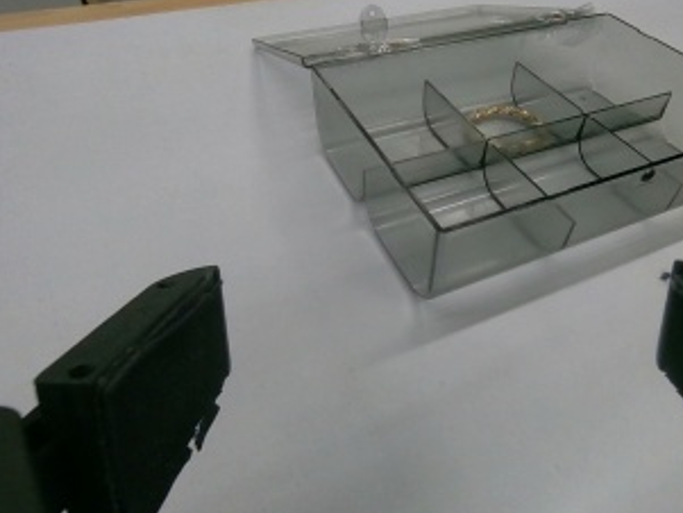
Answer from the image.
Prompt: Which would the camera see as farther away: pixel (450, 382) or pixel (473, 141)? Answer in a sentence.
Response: That's pixel (473, 141).

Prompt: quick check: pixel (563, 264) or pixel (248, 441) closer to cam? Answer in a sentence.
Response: It's pixel (248, 441).

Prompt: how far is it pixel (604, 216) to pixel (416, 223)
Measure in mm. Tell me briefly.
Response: About 83 mm apart.

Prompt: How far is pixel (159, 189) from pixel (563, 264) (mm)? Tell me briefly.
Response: About 187 mm.

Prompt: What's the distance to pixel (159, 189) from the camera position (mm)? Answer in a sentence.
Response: It's 241 mm away.

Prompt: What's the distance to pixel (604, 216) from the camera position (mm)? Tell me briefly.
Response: Around 188 mm.

